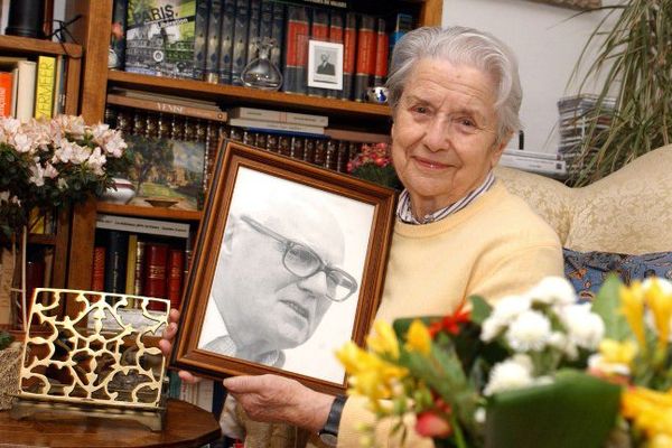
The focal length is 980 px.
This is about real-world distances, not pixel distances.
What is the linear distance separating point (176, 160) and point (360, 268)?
1226 mm

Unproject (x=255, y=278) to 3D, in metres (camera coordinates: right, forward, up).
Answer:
(-0.14, 1.70, -0.09)

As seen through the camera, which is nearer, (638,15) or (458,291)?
(458,291)

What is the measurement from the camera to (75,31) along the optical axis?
2.79 metres

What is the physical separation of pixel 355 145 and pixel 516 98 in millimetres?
1230

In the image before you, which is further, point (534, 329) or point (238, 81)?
point (238, 81)

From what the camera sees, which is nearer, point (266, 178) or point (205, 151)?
point (266, 178)

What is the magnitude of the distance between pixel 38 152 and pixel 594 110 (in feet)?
5.85

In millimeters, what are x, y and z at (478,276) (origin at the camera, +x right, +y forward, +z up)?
(242, 1665, -88)

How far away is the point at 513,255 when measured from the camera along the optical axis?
163cm

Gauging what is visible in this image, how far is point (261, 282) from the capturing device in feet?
5.56

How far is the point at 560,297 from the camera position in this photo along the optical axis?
28.8 inches

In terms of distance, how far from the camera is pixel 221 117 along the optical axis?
2.83 m

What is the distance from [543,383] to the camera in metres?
0.68

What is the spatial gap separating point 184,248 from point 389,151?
0.66 meters

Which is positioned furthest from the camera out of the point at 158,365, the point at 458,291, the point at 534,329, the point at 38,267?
the point at 38,267

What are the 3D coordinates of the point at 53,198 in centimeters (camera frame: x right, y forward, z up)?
(-68, 236, 6)

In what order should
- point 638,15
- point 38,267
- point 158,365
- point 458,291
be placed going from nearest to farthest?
1. point 458,291
2. point 158,365
3. point 38,267
4. point 638,15

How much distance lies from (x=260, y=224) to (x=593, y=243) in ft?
3.22

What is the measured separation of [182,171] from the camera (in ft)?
9.37

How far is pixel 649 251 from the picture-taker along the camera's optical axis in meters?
2.24

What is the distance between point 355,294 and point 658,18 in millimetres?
1797

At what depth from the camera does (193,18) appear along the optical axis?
280cm
